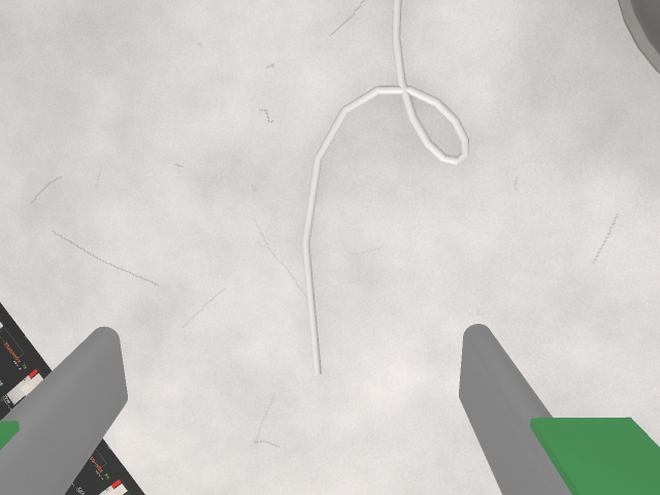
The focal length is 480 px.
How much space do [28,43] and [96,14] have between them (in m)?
0.036

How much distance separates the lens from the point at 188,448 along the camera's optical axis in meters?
0.224

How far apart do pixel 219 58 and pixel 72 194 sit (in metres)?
0.093

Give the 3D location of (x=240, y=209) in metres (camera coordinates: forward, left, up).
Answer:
(0.211, 0.039, 0.016)

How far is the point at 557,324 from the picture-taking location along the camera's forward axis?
19.5 cm

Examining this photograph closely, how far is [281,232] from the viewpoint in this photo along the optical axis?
20.9cm

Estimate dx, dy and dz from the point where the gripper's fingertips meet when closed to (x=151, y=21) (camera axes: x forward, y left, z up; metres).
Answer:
(0.086, 0.068, 0.129)

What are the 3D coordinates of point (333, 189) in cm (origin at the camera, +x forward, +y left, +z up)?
(20.4, -0.1, 2.5)

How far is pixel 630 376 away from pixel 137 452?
0.218 meters

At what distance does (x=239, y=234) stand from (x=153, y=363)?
74 millimetres

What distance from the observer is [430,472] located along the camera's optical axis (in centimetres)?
20.8

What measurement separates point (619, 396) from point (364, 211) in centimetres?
12.5

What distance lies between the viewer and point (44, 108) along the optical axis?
0.726ft

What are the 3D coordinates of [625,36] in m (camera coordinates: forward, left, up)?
(0.182, -0.111, 0.079)

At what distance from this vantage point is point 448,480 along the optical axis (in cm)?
20.7

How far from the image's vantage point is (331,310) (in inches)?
8.21

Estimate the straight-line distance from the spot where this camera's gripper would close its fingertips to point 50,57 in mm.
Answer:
191

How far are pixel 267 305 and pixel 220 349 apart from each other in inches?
1.19

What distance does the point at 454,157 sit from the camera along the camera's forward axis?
0.193 metres

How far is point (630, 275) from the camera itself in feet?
0.620
